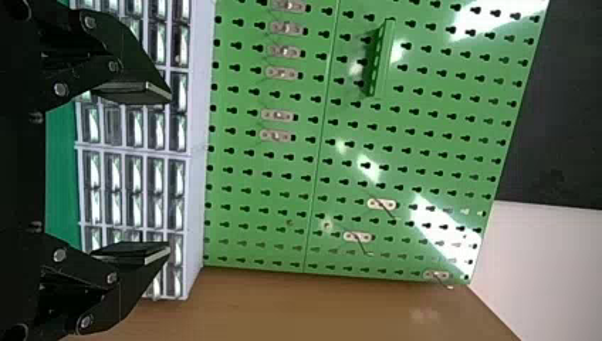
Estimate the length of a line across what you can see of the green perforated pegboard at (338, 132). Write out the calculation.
Real span ≈ 79.7 cm
Opposite edges: (211, 126), (509, 142)
Span in the image = sqrt((509 - 211)^2 + (142 - 126)^2) = 298 px
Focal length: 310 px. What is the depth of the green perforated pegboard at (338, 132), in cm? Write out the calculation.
Distance = focal length * real span / span in the image = 310 * 79.7 / 298 = 82.9 cm
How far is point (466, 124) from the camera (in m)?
0.812
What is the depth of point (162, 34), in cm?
59.0
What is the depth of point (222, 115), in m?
0.773
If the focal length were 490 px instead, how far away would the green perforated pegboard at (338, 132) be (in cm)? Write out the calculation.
Distance = focal length * real span / span in the image = 490 * 79.7 / 298 = 131.1 cm
